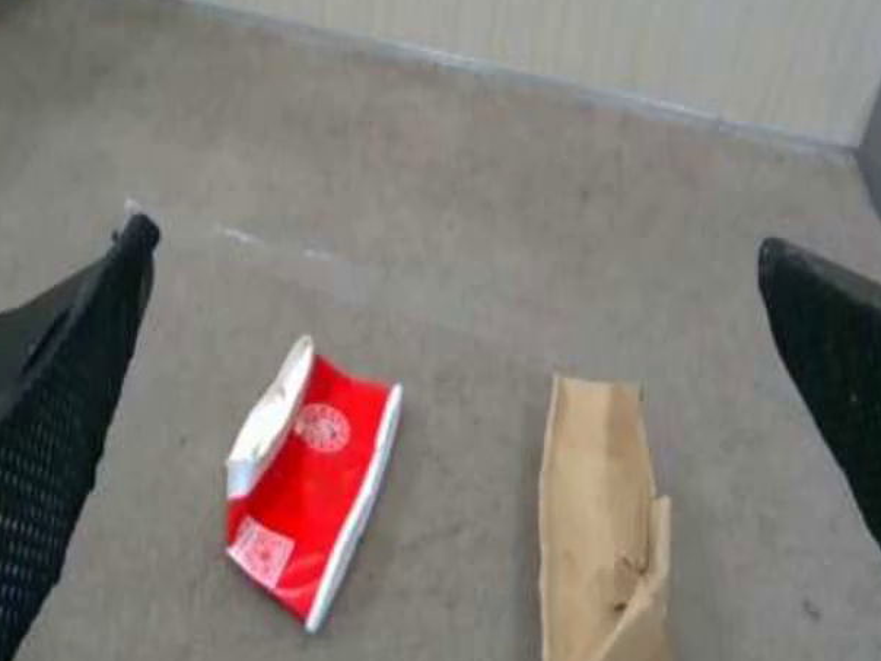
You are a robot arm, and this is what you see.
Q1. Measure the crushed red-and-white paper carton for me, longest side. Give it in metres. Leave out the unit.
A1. 0.147

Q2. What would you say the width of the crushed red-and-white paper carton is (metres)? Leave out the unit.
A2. 0.098

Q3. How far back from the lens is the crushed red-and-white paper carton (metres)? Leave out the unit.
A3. 0.499

